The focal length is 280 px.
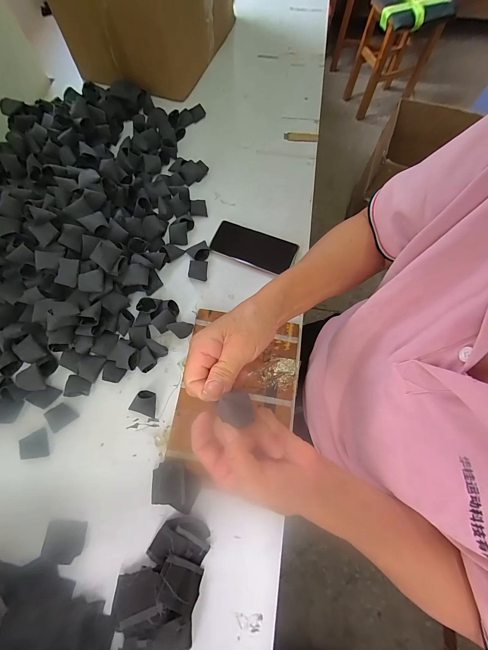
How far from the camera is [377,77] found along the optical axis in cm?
159.0

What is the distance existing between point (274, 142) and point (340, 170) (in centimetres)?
123.9

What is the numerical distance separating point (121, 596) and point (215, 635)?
13.0 centimetres

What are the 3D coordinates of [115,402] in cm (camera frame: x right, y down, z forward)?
(-21.4, 12.7, 44.1)

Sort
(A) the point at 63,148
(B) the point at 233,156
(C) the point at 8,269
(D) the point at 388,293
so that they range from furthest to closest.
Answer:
(B) the point at 233,156, (A) the point at 63,148, (C) the point at 8,269, (D) the point at 388,293

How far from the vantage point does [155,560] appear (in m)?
0.365

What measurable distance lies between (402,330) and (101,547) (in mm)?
478

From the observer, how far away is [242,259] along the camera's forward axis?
52.8 cm

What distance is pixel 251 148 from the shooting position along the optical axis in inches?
24.74

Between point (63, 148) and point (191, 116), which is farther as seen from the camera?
point (191, 116)

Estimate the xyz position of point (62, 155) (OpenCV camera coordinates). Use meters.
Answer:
(-0.364, -0.338, 0.532)

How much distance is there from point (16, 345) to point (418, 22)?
2056mm

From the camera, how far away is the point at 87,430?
0.426 meters

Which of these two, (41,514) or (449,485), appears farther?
(41,514)

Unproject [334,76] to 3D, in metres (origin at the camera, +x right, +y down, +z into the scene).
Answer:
(0.581, -1.640, 1.864)

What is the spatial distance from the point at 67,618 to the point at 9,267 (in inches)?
20.30

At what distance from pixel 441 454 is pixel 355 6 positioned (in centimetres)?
231.1

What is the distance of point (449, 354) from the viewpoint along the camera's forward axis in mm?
221

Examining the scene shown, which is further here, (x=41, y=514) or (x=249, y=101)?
(x=249, y=101)

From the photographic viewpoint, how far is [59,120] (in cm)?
52.6

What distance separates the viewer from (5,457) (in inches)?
16.22

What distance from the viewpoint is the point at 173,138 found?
0.593 meters

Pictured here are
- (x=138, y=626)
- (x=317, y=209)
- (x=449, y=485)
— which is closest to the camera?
(x=449, y=485)
